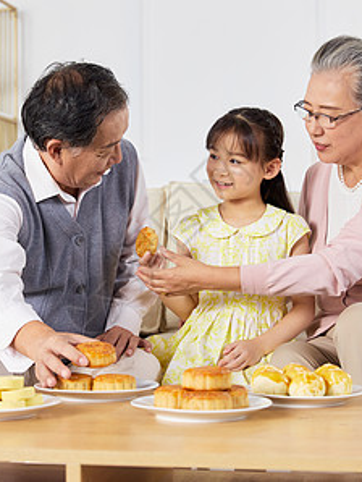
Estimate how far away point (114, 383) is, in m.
1.472
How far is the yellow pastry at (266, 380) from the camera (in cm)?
142.3
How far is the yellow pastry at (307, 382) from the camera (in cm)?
138.8
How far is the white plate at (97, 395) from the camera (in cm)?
146.8
